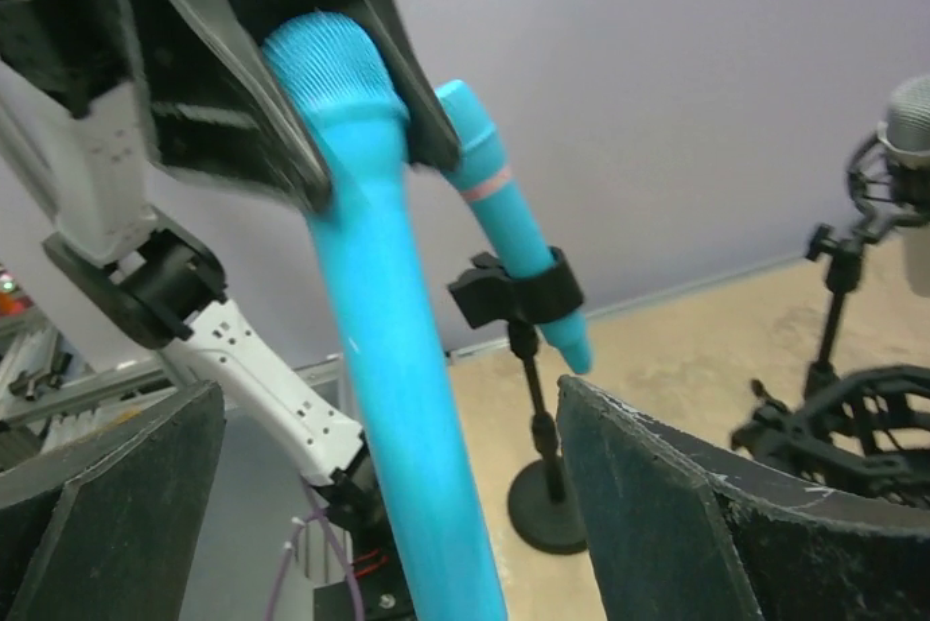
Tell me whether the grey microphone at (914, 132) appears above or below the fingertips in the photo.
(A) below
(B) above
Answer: B
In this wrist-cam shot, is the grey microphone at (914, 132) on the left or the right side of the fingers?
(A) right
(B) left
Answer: A
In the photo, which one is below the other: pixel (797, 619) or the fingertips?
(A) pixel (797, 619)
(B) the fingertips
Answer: A
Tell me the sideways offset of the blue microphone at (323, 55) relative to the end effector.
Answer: left: 1.9 centimetres
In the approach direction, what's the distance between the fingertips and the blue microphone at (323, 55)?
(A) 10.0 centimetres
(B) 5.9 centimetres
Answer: A
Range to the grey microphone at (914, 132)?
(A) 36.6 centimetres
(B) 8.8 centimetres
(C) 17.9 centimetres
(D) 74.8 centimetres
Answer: A
